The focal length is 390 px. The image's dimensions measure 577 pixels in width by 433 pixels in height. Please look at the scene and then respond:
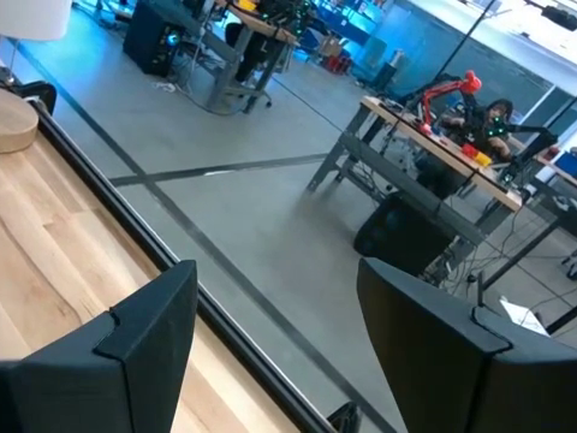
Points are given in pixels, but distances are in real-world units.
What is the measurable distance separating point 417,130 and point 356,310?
1.37 meters

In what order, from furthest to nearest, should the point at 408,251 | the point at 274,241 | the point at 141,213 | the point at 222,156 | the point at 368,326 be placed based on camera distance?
the point at 222,156, the point at 408,251, the point at 274,241, the point at 141,213, the point at 368,326

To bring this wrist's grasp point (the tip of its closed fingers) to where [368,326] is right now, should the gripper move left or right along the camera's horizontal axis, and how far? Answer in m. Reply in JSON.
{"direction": "right", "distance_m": 0.021}

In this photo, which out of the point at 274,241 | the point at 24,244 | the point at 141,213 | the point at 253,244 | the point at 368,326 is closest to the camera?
the point at 368,326

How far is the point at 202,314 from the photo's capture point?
48.6cm

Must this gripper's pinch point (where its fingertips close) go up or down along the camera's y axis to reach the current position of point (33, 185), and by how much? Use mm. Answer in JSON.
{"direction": "up", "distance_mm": 59}

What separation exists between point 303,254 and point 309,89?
3101 millimetres

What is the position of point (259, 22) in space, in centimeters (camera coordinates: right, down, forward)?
(-24.8, -160.4, 320.5)

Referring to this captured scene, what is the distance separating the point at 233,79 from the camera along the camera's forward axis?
11.399 ft

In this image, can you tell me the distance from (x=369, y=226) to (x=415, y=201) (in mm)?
358

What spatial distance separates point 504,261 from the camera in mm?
3595

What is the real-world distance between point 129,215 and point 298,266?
1.83m

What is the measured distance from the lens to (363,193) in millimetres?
3763

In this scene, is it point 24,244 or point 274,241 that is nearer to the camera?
point 24,244

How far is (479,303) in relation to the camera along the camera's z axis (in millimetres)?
2863

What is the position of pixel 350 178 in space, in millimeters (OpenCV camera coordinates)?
(508, -318, 3353)

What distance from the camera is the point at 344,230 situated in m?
3.00

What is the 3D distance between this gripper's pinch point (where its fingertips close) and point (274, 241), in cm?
228.9

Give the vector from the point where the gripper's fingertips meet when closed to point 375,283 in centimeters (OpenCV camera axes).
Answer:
(2.1, -0.1, -1.1)

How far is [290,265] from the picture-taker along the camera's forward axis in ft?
7.50

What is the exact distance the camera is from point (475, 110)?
288.4cm

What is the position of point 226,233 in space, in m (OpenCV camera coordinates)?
(-0.353, 0.098, 2.188)

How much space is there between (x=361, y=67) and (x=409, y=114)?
188.4 cm

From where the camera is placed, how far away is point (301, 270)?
230.3 centimetres

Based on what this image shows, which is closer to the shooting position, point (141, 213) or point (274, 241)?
point (141, 213)

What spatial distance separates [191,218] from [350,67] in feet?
11.04

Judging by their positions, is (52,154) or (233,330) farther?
(52,154)
